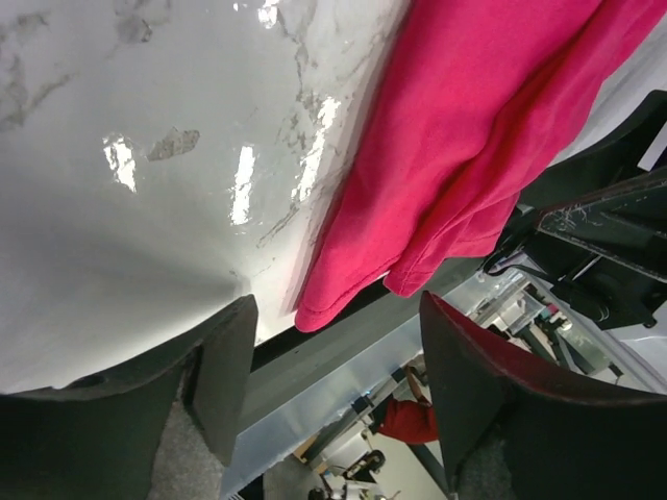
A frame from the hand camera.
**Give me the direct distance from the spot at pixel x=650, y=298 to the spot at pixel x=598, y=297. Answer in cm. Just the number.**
4.4

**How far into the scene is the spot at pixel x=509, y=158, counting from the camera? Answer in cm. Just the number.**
17.2

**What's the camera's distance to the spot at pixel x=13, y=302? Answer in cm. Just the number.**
8.7

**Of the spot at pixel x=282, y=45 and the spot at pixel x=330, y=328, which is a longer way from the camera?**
spot at pixel x=330, y=328

